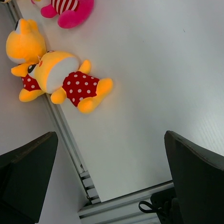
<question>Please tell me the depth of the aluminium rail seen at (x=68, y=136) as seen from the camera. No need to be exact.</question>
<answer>approx. 52 centimeters</answer>
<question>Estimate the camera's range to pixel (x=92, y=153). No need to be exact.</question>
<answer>approx. 48 centimeters</answer>
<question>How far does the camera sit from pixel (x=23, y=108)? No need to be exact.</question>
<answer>approx. 49 centimeters</answer>
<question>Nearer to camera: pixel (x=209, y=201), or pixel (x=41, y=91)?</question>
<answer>pixel (x=209, y=201)</answer>
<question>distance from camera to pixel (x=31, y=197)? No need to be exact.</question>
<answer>approx. 10 centimeters</answer>
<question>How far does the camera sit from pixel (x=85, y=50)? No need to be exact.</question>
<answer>approx. 47 centimeters</answer>
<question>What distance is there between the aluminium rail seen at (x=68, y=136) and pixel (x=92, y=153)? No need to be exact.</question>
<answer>approx. 9 centimeters</answer>
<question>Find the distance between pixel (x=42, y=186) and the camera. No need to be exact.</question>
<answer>approx. 12 centimeters</answer>
